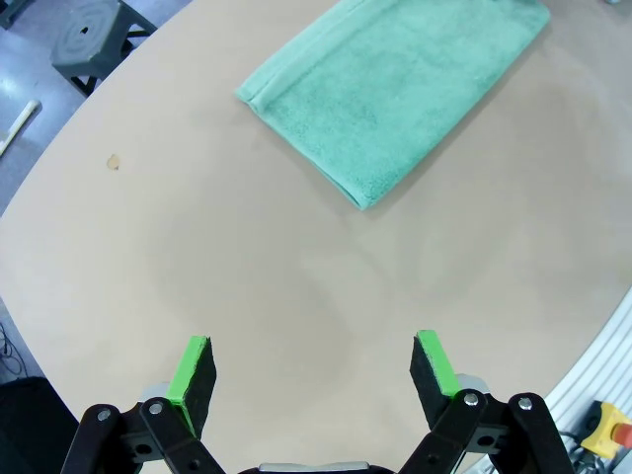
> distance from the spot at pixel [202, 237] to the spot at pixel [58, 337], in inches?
8.8
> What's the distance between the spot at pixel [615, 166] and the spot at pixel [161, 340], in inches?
21.1
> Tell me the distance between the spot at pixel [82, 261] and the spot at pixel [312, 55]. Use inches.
12.8
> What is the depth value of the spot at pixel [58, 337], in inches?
13.1
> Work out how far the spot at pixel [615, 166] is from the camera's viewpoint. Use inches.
12.0
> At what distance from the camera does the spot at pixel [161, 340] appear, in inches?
12.8
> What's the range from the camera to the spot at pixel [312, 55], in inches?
12.9
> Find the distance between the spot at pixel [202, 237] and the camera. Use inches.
12.9
